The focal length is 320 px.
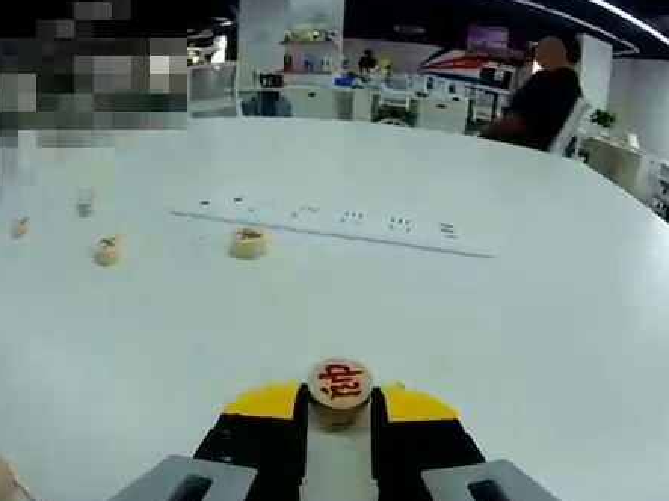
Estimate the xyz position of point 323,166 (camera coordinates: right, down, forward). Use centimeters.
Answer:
(-1.4, -11.2, 41.6)

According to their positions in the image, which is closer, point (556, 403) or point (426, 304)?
point (556, 403)

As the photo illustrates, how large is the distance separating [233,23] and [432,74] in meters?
3.170

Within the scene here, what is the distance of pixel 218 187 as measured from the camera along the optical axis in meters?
0.343

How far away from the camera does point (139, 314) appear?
16.7 centimetres

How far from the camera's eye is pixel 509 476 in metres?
0.049

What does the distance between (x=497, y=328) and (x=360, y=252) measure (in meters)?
0.113

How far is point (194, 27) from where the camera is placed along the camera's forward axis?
3597mm

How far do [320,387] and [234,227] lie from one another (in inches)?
7.27

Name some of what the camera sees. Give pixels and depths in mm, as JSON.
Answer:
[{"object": "long slot strip", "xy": [348, 222], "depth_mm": 277}, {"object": "red character", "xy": [339, 382], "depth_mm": 117}, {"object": "white table", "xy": [574, 325], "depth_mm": 165}]

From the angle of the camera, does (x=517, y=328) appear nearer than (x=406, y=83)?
Yes

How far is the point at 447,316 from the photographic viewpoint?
0.180m

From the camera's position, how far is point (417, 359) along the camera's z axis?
0.152 metres

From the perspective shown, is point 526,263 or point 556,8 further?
point 556,8

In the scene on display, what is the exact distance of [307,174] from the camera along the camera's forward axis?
1.280 feet

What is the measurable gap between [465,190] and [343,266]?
228 millimetres

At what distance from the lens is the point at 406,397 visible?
9.7cm

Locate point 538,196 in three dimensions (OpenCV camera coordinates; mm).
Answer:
(279, -71, 369)
